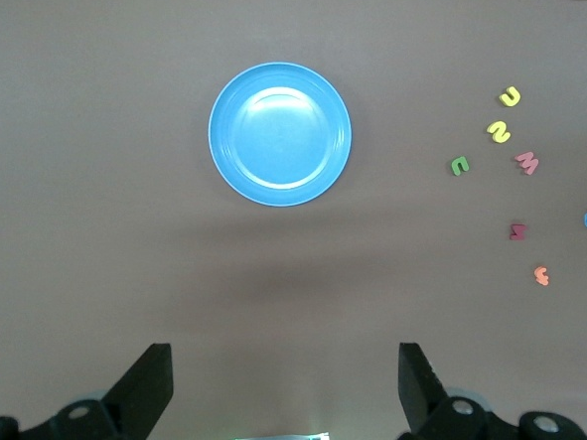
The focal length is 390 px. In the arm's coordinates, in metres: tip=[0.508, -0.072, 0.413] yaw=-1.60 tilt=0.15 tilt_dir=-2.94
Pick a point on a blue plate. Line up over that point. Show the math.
Blue plate: pixel (280, 131)
Spot straight below the gripper: (293, 184)
Gap right in the image ≈ -0.016 m
Gap up in the image ≈ 0.076 m
Image right, in the arm's axes = (cos(yaw), sin(yaw)) = (cos(-1.60), sin(-1.60)) = (-0.029, -1.000)
Image up, in the arm's axes = (-sin(yaw), cos(yaw)) = (1.000, -0.029)
Move = gap right × image right + gap up × image up = -0.016 × (-0.029, -1.000) + 0.076 × (1.000, -0.029) = (0.076, 0.014) m
New position = tip + move = (0.508, -0.072) + (0.076, 0.014) = (0.584, -0.058) m
Distance to move = √(0.076² + 0.014²) = 0.077 m
Lined up before the move (within 0.02 m)? 0.077 ≥ 0.02, so no
